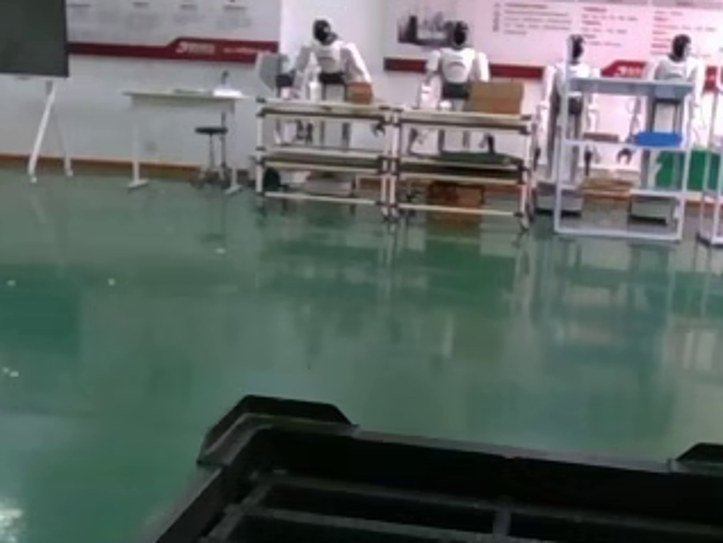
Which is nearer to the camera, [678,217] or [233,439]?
[233,439]

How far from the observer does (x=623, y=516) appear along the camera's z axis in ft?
1.60

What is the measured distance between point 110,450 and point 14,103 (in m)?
5.02

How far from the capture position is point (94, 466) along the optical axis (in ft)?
8.10

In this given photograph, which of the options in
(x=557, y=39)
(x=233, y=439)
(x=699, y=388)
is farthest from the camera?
(x=557, y=39)

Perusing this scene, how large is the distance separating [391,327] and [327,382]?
2.467 feet

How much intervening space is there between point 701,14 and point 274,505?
6.63 metres

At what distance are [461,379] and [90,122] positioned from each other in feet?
15.32

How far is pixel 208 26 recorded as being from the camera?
22.607ft

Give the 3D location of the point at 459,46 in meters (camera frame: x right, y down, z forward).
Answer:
(0.728, -1.635, 6.646)

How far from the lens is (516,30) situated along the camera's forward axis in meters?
6.58

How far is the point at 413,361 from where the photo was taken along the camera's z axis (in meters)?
3.42

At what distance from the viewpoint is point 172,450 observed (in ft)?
8.52

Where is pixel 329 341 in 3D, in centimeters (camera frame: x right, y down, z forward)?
(-12.4, 28.6, 363.9)

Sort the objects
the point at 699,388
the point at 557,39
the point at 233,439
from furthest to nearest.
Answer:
the point at 557,39 > the point at 699,388 > the point at 233,439

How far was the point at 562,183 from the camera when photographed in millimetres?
6149

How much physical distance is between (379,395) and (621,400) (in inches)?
33.76

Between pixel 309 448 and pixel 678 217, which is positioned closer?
pixel 309 448

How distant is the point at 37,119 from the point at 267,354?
426.8 cm

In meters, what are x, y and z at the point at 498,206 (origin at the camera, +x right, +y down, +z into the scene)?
(0.980, -0.455, 6.373)

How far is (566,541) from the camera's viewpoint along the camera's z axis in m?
0.48

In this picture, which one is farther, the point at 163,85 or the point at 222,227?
the point at 163,85

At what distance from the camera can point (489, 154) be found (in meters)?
6.23
